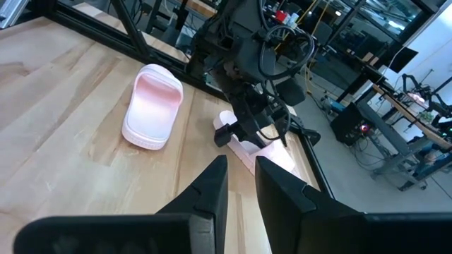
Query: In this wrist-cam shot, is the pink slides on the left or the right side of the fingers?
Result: Left.
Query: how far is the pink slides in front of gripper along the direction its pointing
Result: 32.3 cm.
